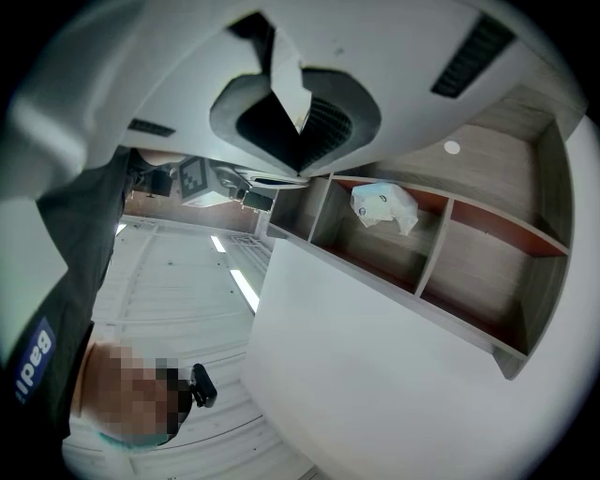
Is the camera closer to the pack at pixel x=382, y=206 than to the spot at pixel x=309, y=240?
Yes.
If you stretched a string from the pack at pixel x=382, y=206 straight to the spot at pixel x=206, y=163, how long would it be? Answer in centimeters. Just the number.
34.1
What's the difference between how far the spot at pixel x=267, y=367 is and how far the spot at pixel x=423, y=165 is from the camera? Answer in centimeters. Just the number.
44.8
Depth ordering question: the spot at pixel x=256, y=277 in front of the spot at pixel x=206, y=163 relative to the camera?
No.
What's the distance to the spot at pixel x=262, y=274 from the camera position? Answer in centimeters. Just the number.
367.9
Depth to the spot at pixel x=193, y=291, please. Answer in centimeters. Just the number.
216.5
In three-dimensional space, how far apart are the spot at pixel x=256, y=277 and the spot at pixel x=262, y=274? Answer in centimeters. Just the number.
29.8
